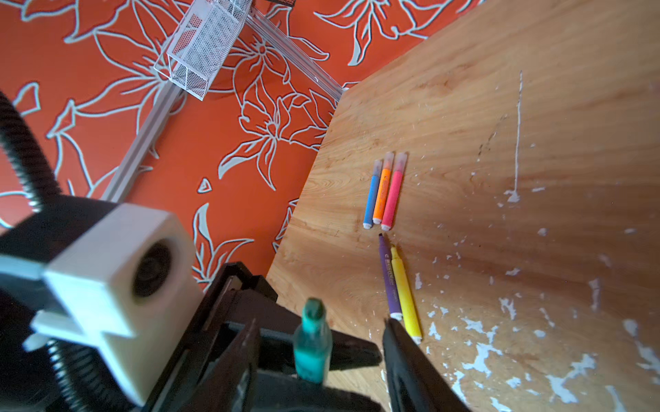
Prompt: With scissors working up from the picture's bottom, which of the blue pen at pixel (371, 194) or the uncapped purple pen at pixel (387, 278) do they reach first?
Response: the uncapped purple pen

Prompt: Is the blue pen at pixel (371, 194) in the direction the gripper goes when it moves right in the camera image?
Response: yes

